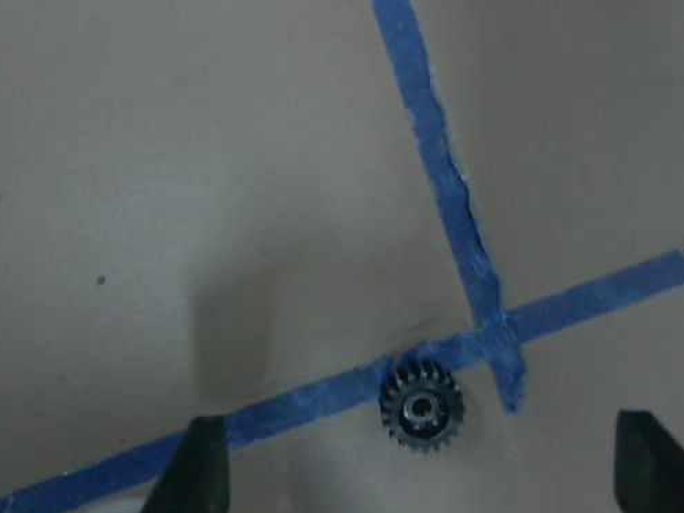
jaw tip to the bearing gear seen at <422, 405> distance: 1.0 cm.
